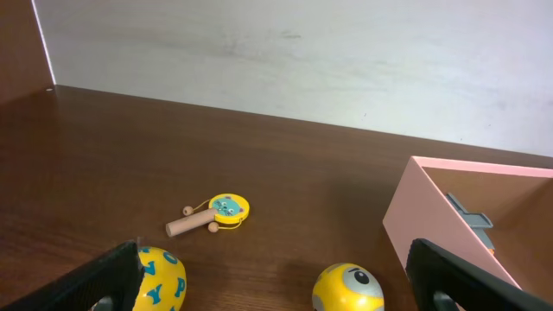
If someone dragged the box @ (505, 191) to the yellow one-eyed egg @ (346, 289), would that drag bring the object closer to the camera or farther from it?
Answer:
Closer
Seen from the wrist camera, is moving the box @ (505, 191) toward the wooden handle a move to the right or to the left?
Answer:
Left
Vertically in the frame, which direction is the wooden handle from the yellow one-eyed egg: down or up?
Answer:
Up
